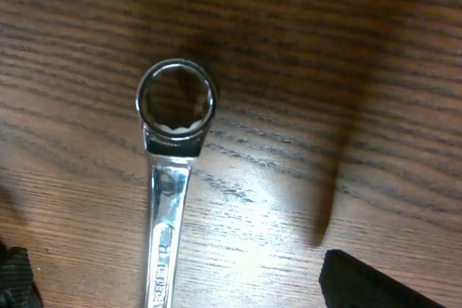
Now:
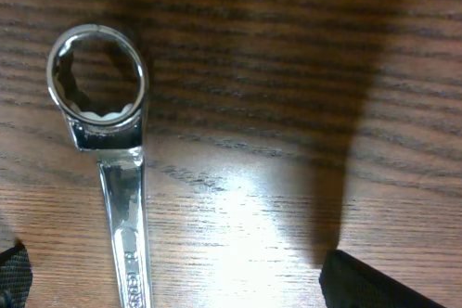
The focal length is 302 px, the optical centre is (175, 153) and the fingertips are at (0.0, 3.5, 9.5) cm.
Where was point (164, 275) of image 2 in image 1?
[184, 272]
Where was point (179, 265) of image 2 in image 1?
[200, 264]
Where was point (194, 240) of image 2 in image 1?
[218, 243]
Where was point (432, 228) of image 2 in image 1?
[429, 257]
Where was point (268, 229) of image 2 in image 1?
[285, 241]
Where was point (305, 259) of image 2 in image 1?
[313, 272]
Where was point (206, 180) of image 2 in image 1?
[238, 191]
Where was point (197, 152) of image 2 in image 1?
[235, 166]
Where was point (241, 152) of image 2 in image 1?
[272, 171]
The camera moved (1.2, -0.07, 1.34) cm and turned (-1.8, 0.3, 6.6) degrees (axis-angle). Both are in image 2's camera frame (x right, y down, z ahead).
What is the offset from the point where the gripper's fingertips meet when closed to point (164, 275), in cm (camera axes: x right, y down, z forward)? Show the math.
In image 1: (184, 272)
Lens distortion: small
With the camera's turn undone = (184, 272) rotated by (1.8, -0.3, -6.6) degrees = (195, 259)
Disparity in x = 195 - 164 = 31 px
Pixels from centre = 195 - 175 = 20 px
Depth = (focal length * move right - pixels from centre * move ahead) / disparity = (302 * 1.2 - 20 * 1.34) / 31 = (362.4 - 26.8) / 31 = 335.6 / 31 = 10.8 cm
Right of the camera = (x - centre x) * depth / focal length = (164 - 175) * 10.8 / 302 = -0.4 cm
Down from the camera = (y - centre y) * depth / focal length = (275 - 153) * 10.8 / 302 = 4.4 cm
Offset = (right, down, depth) - fingertips = (-0.4, 4.4, 10.8) - (0.0, 3.5, 9.5) = (-0.4, 0.9, 1.3) cm
Would closing now pinch that exact spot? maybe
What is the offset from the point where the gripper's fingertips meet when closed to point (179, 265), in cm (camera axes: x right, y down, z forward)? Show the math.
In image 1: (200, 264)
Lens distortion: small
With the camera's turn undone = (200, 264) rotated by (1.8, -0.3, -6.6) degrees = (210, 250)
Disparity in x = 210 - 179 = 31 px
Pixels from centre = 210 - 175 = 35 px
Depth = (focal length * move right - pixels from centre * move ahead) / disparity = (302 * 1.2 - 35 * 1.34) / 31 = (362.4 - 46.9) / 31 = 315.5 / 31 = 10.2 cm
Right of the camera = (x - centre x) * depth / focal length = (179 - 175) * 10.2 / 302 = 0.1 cm
Down from the camera = (y - centre y) * depth / focal length = (265 - 153) * 10.2 / 302 = 3.8 cm
Offset = (right, down, depth) - fingertips = (0.1, 3.8, 10.2) - (0.0, 3.5, 9.5) = (0.1, 0.3, 0.7) cm
Would closing now pinch that exact spot? maybe
